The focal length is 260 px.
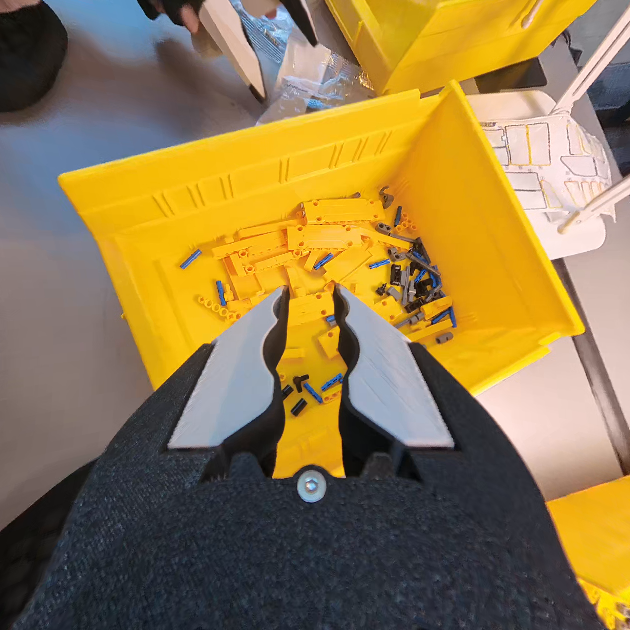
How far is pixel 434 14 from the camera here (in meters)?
0.218

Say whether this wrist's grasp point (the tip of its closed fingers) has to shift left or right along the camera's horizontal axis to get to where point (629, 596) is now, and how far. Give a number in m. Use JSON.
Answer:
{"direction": "right", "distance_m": 0.195}

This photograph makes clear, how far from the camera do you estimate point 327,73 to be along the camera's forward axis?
1.008 feet

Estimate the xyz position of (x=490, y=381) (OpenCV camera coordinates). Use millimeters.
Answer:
(114, 43, 172)

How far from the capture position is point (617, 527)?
219mm

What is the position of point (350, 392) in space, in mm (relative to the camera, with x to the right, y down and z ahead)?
(10, 22, 76)

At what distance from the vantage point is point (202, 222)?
0.223 m

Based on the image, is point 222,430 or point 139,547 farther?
point 222,430

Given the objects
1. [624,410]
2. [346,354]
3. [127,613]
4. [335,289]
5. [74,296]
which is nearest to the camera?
[127,613]

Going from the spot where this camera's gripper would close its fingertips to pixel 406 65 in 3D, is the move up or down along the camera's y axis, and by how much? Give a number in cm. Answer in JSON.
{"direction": "up", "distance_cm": 23.2}

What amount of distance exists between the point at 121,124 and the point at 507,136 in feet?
1.422

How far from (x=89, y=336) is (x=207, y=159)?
0.180 metres

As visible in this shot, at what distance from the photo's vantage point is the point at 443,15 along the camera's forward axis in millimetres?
222

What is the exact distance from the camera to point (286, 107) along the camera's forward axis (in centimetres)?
29.2

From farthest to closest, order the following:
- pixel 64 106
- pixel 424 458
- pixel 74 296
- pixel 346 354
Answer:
pixel 64 106
pixel 74 296
pixel 346 354
pixel 424 458

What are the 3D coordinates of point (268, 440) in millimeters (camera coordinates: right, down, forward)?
(-13, 34, 72)

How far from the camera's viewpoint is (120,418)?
22.1 centimetres

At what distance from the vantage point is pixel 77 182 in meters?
0.148

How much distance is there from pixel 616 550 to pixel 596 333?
0.227 metres

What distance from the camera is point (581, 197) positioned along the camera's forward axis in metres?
0.312

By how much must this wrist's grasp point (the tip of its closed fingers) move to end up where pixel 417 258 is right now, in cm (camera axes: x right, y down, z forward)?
(11.0, -4.6, 13.1)

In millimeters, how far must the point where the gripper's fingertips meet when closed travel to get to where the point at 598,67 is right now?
404

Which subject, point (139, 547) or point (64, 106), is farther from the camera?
point (64, 106)

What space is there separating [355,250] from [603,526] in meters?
0.320

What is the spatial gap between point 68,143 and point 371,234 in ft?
0.986

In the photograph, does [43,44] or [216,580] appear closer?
[216,580]

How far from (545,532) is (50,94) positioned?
1.427ft
